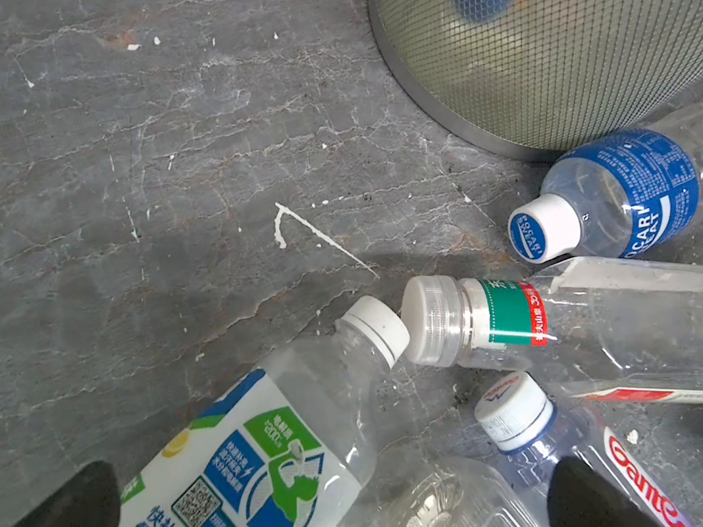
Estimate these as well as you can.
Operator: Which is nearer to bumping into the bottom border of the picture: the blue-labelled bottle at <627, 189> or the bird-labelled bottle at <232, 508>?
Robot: the bird-labelled bottle
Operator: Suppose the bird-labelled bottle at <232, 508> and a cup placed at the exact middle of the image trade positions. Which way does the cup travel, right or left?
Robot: left
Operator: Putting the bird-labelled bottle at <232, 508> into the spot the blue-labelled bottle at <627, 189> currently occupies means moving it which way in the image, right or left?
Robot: right
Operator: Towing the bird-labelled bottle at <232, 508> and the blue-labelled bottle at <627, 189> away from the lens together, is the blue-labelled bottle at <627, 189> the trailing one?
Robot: no
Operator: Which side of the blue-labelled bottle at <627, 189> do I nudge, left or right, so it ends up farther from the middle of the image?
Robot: left
